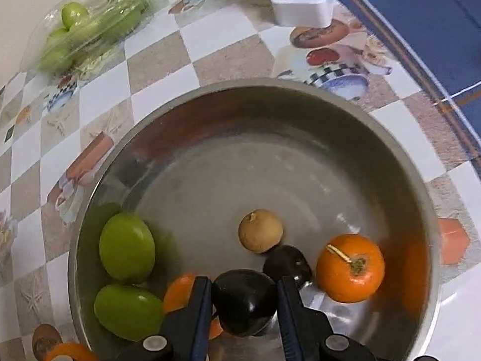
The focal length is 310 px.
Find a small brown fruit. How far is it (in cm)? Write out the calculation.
Pixel: (260, 231)
Edges: (240, 243), (279, 218)
Size in pixels = √((279 - 240)² + (243 - 218)²) = 46 px
Actual size ≈ 2.7 cm
Distance from the camera = focal length · actual size / size in pixels = 310 · 2.7 / 46 = 18.2 cm
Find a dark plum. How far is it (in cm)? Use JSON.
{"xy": [245, 302], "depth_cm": 11.1}
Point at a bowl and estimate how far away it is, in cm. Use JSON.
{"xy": [193, 174], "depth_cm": 22.0}
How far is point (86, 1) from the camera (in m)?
0.320
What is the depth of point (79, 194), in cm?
25.5
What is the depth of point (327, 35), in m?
0.224
